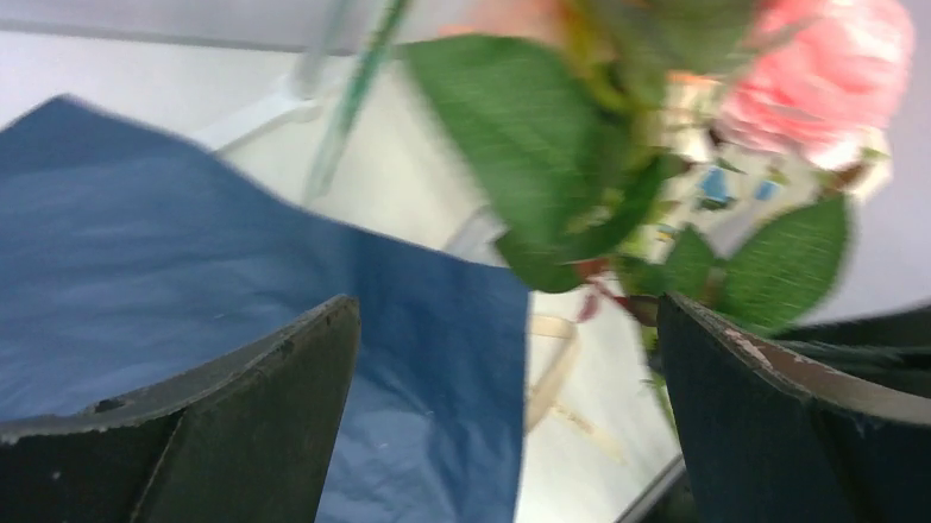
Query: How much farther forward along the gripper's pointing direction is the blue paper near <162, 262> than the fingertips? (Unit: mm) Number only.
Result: 189
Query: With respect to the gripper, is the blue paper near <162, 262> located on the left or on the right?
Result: left
